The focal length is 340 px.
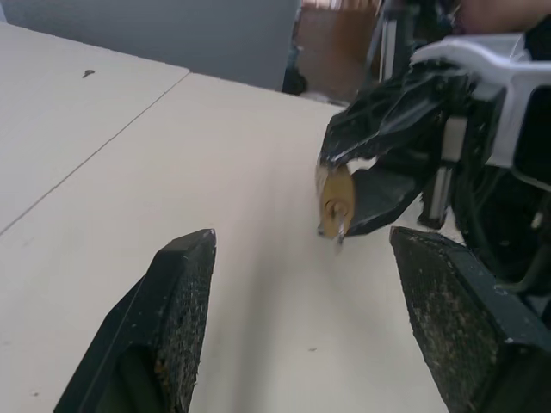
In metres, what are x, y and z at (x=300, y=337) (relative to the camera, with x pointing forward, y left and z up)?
(0.230, -0.017, -0.088)

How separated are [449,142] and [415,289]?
8.1cm

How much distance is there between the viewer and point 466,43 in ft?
0.46

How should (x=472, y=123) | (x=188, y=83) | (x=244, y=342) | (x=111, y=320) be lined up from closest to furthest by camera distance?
(x=111, y=320) < (x=472, y=123) < (x=244, y=342) < (x=188, y=83)

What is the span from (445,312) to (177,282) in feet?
0.19

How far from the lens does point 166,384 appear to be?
6.2 centimetres

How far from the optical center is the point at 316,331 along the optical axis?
0.23 meters

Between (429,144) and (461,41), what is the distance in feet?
0.15

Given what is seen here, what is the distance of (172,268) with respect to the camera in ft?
0.23

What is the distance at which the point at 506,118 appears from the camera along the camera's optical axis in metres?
0.14

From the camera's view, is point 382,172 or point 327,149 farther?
point 382,172

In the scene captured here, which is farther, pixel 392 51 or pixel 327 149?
pixel 392 51

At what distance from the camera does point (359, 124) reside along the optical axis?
12.5 cm

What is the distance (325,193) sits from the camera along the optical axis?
4.28 inches

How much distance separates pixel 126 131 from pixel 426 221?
1.138 feet

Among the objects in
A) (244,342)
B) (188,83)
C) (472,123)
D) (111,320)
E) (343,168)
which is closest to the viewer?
(111,320)

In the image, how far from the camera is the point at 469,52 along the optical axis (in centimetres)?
13.7

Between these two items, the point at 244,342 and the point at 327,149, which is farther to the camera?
the point at 244,342

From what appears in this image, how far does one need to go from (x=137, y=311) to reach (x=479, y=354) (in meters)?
0.06

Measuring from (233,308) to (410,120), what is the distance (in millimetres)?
172

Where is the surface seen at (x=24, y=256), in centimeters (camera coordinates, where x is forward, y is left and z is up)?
(24.0, 18.0, -3.5)

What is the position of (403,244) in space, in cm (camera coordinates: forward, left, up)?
(9.8, -3.7, -1.1)

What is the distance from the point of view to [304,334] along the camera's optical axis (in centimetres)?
23.2
